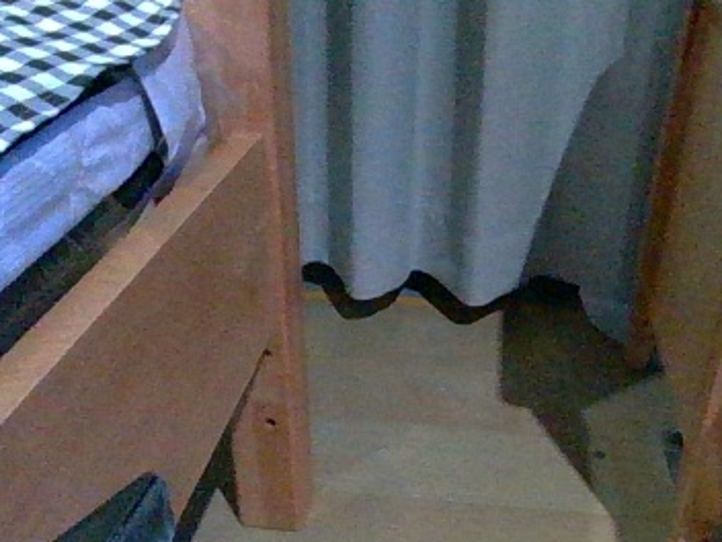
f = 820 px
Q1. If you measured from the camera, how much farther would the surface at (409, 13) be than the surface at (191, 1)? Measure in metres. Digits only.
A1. 0.384

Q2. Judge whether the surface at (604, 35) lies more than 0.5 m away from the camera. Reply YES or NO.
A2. YES.

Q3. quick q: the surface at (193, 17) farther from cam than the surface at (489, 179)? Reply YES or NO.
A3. NO.

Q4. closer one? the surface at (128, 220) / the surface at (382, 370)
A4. surface at (128, 220)

